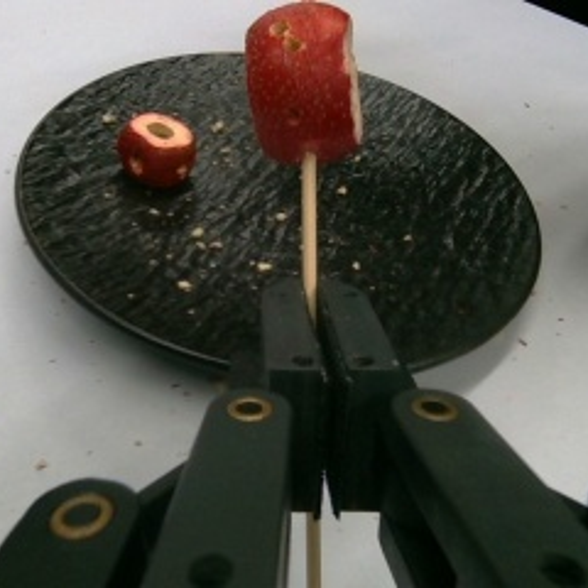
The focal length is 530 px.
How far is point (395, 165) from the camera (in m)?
0.250
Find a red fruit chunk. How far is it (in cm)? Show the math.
Position in the image: (300, 67)
Endpoints: (248, 87), (355, 78)
Size in the image = √((355 − 248)² + (87 − 78)²) = 107 px
Actual size ≈ 2.0 cm
Depth = focal length × actual size / size in the image = 530 × 2.0 / 107 = 9.9 cm
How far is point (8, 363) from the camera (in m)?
0.168
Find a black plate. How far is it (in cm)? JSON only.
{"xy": [429, 236], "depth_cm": 21.7}
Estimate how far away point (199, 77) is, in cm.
27.1
